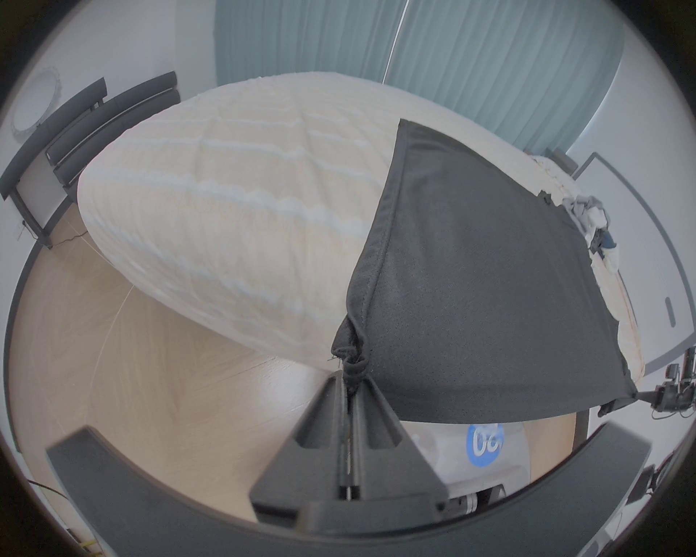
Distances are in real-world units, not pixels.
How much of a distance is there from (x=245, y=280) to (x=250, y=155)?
0.443 feet

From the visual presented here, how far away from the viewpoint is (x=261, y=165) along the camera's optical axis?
0.506 ft

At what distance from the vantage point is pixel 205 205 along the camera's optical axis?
123 millimetres

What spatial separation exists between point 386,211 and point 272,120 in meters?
0.234

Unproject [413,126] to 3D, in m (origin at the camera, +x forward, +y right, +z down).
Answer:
(0.280, 0.123, -0.285)

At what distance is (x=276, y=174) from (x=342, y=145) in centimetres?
10.5

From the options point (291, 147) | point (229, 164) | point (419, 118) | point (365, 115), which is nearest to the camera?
point (229, 164)

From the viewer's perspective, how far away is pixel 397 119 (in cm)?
31.4

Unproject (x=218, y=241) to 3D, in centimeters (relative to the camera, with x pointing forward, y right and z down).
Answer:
(12.2, -9.6, -2.8)

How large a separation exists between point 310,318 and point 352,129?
27.4 cm

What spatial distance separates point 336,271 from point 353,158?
14.5 cm

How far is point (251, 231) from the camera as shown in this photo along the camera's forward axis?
0.404 ft

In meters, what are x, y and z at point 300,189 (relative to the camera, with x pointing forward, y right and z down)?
(0.145, -0.039, -0.074)

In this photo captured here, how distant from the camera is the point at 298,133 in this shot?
19.9 centimetres

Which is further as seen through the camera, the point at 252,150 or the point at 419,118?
the point at 419,118

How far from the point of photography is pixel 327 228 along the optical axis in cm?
13.2

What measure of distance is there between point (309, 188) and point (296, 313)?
0.338 feet

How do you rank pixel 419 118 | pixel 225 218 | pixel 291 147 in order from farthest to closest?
pixel 419 118 → pixel 291 147 → pixel 225 218

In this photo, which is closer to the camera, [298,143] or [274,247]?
[274,247]

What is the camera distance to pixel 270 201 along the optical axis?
0.438ft

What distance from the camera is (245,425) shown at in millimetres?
356

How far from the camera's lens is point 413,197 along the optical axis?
17.7cm

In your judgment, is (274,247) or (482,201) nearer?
(274,247)
